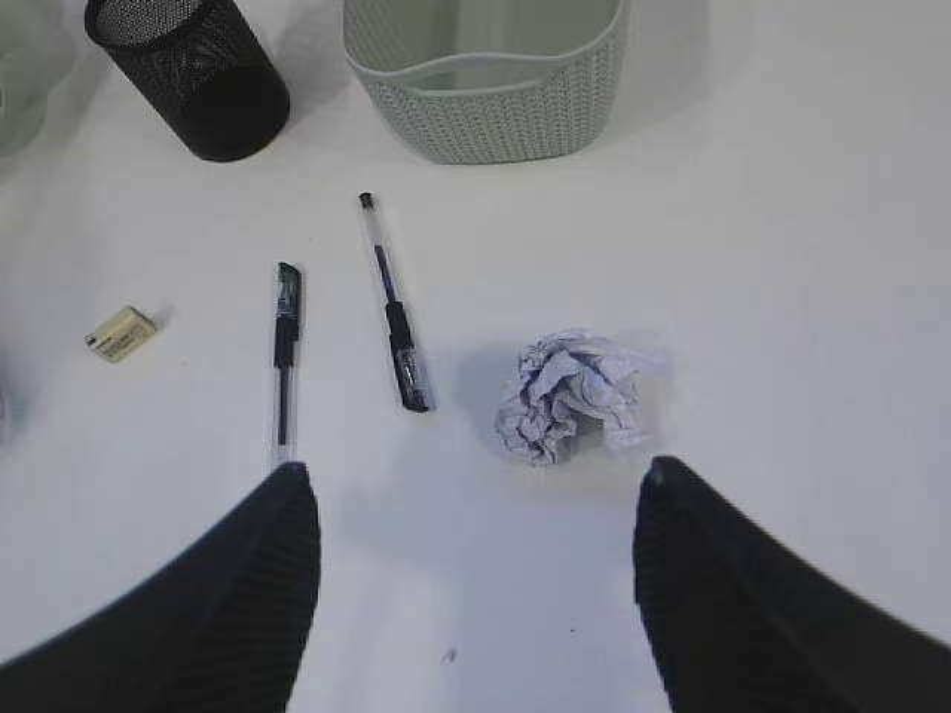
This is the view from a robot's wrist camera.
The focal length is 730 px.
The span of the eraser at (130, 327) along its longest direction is 1.4 inches.
